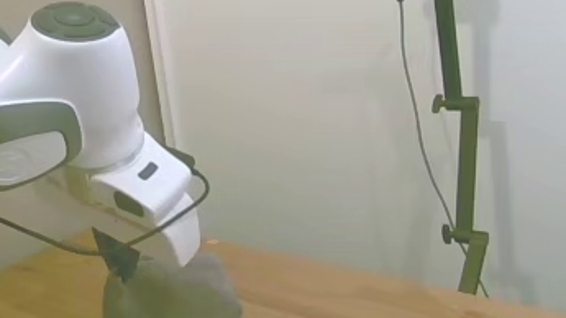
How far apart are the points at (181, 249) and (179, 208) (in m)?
0.042
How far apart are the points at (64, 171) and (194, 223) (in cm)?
13.4
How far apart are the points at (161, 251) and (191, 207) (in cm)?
5.7
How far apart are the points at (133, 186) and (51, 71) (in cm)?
13.6
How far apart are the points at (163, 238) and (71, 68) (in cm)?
19.5
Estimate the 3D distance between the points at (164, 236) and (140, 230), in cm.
4.1
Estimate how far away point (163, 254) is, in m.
0.633
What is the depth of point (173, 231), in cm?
59.7
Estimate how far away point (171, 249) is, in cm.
61.1
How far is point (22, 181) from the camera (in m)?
0.519
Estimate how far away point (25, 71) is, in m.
0.496
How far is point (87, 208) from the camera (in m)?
0.665
